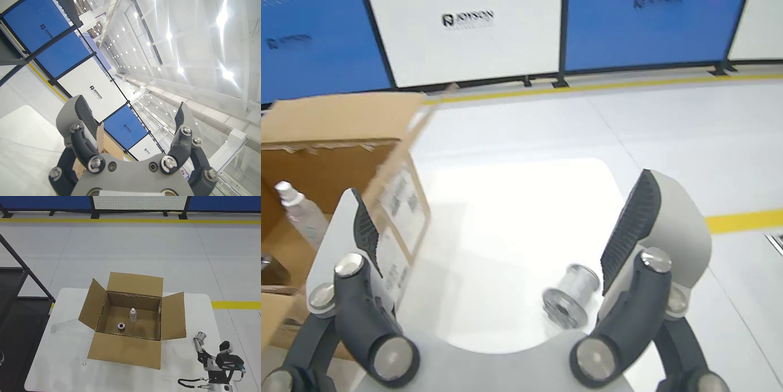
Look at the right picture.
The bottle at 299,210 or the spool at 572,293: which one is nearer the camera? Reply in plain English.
The bottle at 299,210 and the spool at 572,293 differ in depth, and the closer of them is the spool.
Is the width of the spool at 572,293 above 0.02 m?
yes
